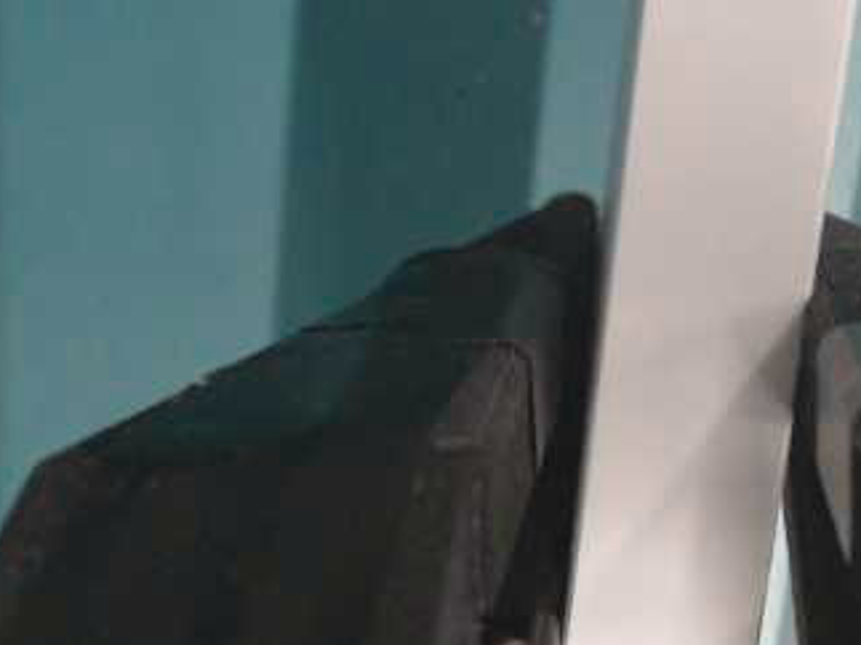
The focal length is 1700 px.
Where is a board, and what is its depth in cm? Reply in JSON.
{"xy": [747, 118], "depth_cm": 11.6}
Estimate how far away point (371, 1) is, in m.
0.210
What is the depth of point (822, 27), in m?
0.115
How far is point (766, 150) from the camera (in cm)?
11.7
